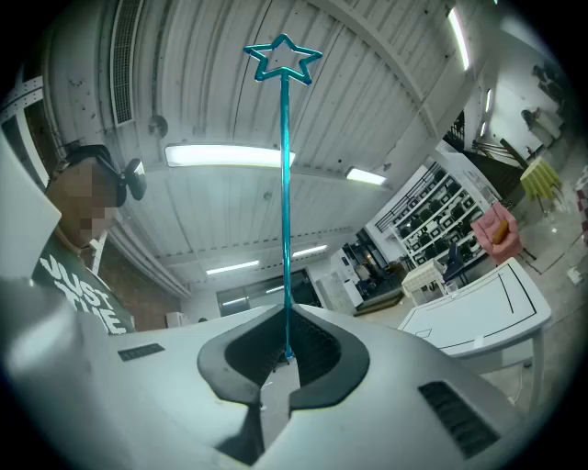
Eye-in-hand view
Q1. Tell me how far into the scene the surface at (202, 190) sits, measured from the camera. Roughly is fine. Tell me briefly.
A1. Looks like 1.6 m.

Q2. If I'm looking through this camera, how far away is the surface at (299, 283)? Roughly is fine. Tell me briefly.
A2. Somewhere near 5.4 m.

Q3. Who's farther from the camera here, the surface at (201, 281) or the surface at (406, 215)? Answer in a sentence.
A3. The surface at (201, 281) is further away.

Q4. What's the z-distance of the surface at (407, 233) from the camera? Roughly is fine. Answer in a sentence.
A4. I'd say 2.9 m.

